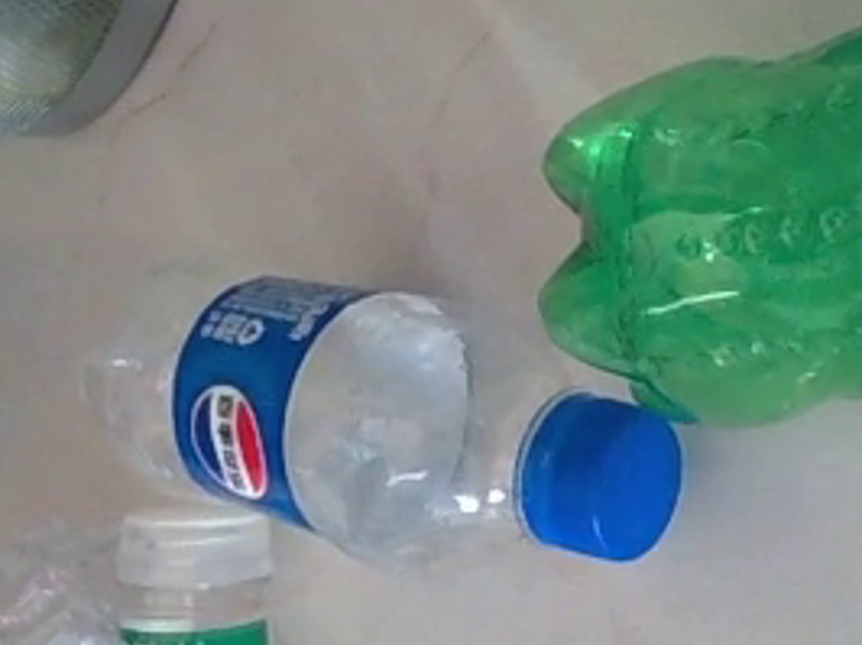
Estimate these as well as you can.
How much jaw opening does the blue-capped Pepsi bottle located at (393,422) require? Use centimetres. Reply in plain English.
The breadth of the blue-capped Pepsi bottle located at (393,422) is about 5.7 centimetres.
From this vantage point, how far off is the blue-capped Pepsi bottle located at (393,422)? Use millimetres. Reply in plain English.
The blue-capped Pepsi bottle located at (393,422) sits 258 millimetres from the camera.
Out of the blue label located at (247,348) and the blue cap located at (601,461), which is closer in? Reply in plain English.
Checking the blue label located at (247,348) against the blue cap located at (601,461), the one with less depth is the blue cap.
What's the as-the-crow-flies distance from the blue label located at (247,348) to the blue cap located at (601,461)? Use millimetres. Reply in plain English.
The distance separating the blue label located at (247,348) and the blue cap located at (601,461) is roughly 89 millimetres.
